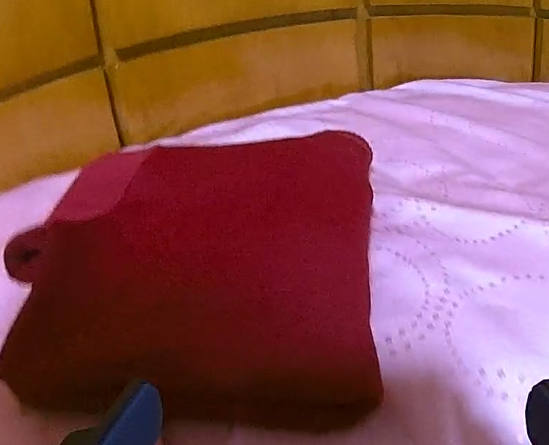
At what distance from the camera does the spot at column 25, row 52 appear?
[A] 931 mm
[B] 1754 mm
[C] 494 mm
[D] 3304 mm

C

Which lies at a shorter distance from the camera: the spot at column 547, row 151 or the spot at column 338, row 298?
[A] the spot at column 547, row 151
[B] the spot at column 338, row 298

B

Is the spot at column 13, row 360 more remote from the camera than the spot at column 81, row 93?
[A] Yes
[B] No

B

